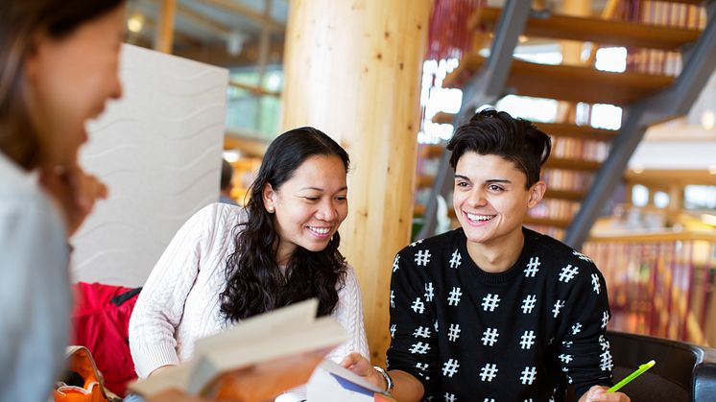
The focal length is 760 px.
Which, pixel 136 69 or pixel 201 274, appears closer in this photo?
pixel 201 274

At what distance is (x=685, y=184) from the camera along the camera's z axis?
13.4 metres

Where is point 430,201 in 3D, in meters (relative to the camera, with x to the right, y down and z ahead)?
(0.47, 0.01, 4.93)

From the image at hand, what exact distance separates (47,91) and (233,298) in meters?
1.24

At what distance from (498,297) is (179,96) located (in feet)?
6.05

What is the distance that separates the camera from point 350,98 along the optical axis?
272cm

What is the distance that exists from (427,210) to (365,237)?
230 cm

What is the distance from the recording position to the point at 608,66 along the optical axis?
773 centimetres

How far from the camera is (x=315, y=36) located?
2779 mm

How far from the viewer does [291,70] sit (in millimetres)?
2893

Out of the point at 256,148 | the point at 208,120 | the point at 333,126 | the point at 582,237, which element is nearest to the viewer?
the point at 333,126

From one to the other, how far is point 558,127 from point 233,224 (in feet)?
9.85

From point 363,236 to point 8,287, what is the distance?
81.3 inches

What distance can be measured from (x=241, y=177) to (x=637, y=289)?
7.04m

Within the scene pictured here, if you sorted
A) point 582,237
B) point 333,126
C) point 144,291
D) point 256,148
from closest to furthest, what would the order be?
point 144,291
point 333,126
point 582,237
point 256,148

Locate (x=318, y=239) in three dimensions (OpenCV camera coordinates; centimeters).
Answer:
(-11, 10, 200)

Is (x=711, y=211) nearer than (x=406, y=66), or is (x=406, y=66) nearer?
(x=406, y=66)

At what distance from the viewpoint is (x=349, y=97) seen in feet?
8.91

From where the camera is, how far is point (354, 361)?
172 centimetres

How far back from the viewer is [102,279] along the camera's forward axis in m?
3.14

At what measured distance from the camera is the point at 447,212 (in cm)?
473

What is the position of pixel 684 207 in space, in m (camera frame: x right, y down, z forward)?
(5.84, 0.12, 13.55)

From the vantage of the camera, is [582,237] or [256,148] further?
[256,148]
